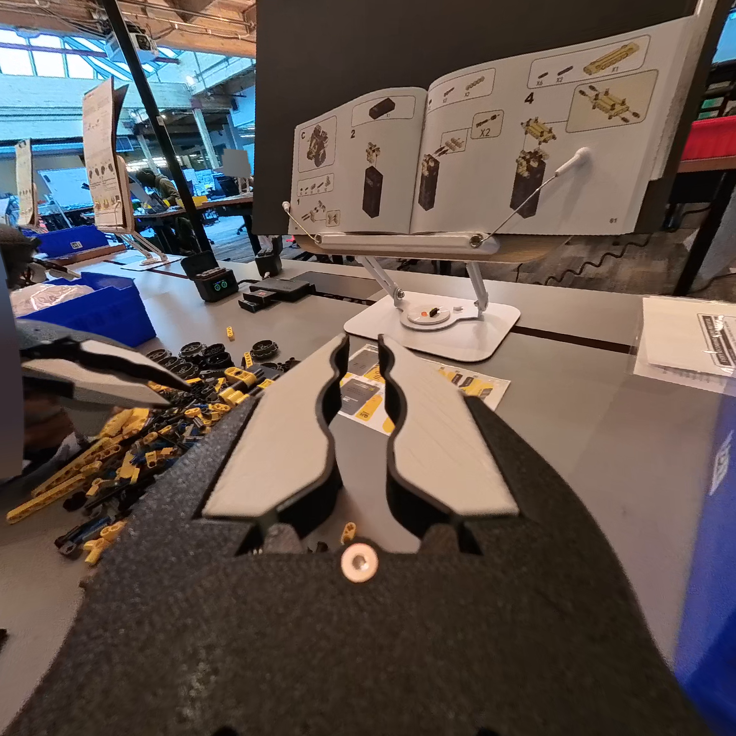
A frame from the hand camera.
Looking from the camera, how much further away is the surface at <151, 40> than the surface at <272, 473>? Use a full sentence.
How much farther the surface at <151, 40> is than the surface at <272, 473> from the camera: 163.7 inches.
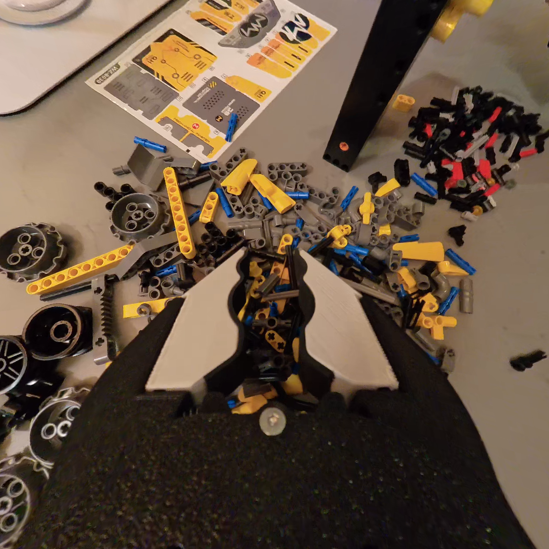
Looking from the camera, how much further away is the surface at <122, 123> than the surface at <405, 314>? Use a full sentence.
How much farther the surface at <122, 123> is than the surface at <405, 314> from the camera: 1.2 inches.
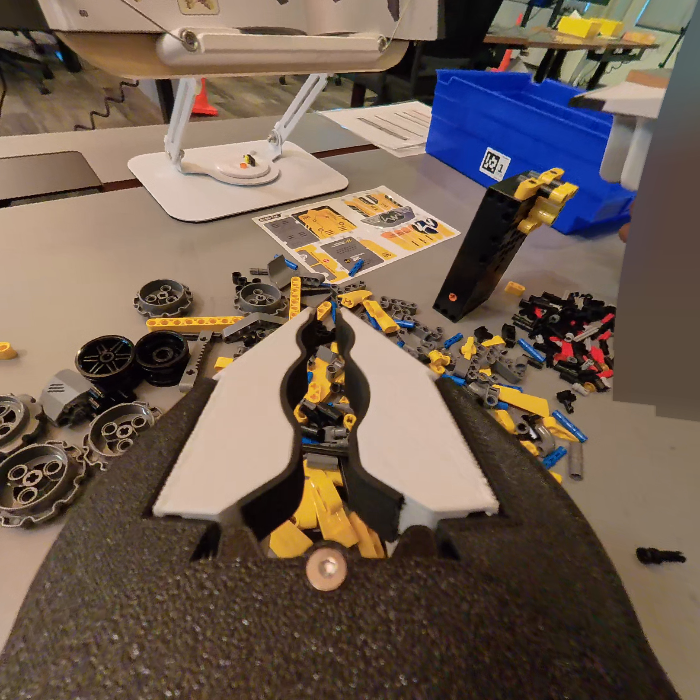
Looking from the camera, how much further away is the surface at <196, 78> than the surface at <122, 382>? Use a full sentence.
How much farther the surface at <196, 78> is than the surface at <122, 382> from the camera: 3.0 inches.
